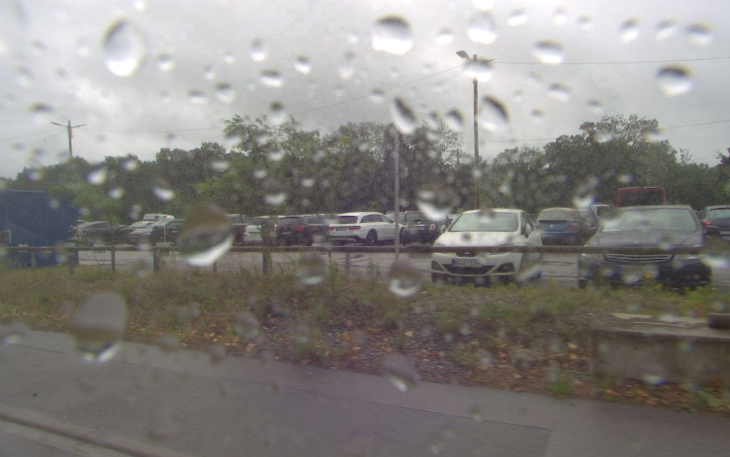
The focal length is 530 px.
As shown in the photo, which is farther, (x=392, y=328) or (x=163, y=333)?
(x=163, y=333)

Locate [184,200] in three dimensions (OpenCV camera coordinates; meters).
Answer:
(-21.78, -3.26, 63.66)

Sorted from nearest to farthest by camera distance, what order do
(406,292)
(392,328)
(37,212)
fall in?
(392,328)
(406,292)
(37,212)

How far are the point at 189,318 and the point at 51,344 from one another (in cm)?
166

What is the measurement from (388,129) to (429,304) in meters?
3.02

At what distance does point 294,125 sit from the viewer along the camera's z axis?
956 centimetres

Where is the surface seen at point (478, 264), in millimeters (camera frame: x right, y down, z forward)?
(1923, 583, 8963)

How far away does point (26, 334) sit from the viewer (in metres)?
7.06

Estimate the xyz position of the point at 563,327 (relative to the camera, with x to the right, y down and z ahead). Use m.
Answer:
(2.01, 0.97, 5.33)

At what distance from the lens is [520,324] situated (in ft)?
18.4

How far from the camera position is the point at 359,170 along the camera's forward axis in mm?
9240

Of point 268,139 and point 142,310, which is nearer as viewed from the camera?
point 142,310

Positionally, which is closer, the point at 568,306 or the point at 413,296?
the point at 568,306

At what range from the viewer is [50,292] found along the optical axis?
9110mm

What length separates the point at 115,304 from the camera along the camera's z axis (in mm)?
7813

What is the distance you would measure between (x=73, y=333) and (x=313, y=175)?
409cm

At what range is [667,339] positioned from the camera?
14.2ft

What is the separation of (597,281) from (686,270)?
1.29 metres

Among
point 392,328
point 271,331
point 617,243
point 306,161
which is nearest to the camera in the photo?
point 392,328

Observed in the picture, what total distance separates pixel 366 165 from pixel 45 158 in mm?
9514

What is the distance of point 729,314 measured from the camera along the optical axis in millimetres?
4920

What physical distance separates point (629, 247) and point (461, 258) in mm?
2658

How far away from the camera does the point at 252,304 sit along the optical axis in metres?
7.26
